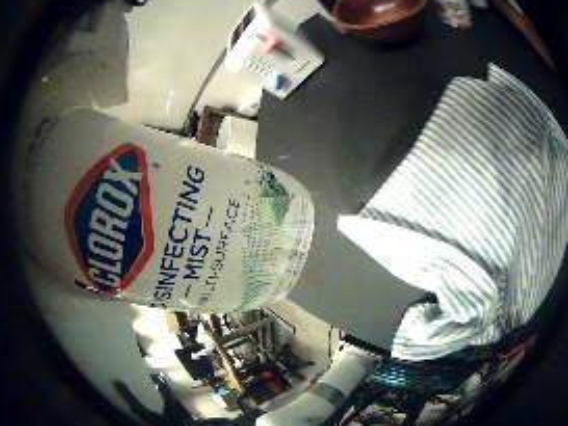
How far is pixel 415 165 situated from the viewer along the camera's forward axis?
0.168 m

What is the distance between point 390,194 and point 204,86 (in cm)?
113.6

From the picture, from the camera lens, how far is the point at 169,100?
0.797 meters

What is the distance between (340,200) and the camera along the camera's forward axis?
0.278 m

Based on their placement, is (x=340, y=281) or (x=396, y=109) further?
(x=340, y=281)

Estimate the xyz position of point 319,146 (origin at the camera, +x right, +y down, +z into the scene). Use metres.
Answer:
(0.074, -0.137, 0.299)

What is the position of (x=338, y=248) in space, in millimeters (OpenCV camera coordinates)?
(102, 70, 290)

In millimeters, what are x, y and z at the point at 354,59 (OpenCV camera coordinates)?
(145, -312, 201)

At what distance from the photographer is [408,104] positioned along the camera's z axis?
0.158 m

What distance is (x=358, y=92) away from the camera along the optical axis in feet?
0.707

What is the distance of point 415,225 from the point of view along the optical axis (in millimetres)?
181

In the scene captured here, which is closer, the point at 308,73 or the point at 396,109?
the point at 396,109

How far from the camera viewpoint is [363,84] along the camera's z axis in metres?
0.205

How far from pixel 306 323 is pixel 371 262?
5.131 feet

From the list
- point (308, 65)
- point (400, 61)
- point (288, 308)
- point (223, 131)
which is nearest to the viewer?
point (400, 61)

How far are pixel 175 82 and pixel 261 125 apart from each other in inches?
30.56

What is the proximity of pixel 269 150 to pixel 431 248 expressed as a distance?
0.432 metres

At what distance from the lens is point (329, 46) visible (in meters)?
0.232

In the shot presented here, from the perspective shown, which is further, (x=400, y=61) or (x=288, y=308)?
(x=288, y=308)

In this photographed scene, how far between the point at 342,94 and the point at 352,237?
27.7cm

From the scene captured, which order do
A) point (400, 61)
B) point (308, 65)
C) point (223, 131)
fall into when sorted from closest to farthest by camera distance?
point (400, 61)
point (308, 65)
point (223, 131)

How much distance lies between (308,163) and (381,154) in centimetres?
15.6

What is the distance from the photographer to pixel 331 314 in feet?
1.023
